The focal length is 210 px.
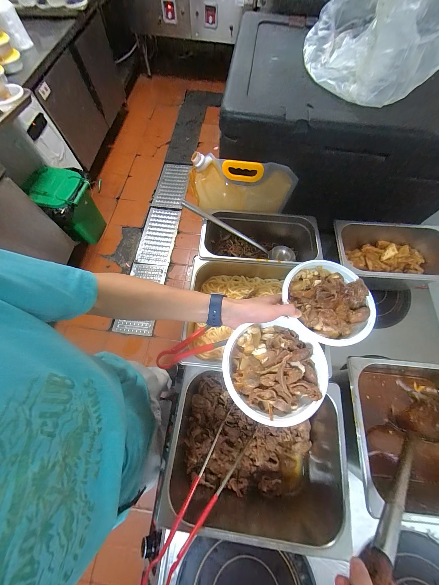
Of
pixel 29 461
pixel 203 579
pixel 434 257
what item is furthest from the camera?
pixel 434 257

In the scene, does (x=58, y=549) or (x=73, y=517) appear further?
(x=73, y=517)

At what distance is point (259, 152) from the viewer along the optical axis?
528mm

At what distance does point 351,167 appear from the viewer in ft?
1.75

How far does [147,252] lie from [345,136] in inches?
64.65

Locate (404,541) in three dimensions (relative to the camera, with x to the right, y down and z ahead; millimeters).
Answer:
(405, 546, 453)

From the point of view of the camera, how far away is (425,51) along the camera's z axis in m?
0.41

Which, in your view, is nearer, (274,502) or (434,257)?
(274,502)

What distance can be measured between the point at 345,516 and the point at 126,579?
1394mm

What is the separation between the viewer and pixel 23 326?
0.777ft

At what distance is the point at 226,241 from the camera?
681mm

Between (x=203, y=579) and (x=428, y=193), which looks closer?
(x=203, y=579)

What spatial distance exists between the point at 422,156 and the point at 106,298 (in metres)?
0.76

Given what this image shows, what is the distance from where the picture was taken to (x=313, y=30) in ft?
1.92

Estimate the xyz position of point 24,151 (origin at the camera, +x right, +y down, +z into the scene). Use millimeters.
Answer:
(-1322, -956, 1401)

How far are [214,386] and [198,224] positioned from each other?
1698 millimetres

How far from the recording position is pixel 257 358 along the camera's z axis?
36.2cm

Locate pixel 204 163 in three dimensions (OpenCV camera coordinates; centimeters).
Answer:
(-3.7, -32.9, 52.8)

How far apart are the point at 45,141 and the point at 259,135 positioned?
5.834ft

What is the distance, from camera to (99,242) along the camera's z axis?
1.78m

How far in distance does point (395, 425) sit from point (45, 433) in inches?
27.18

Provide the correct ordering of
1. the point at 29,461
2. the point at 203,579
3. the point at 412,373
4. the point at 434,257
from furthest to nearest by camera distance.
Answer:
the point at 434,257
the point at 412,373
the point at 203,579
the point at 29,461

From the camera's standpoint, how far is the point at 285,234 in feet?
2.12
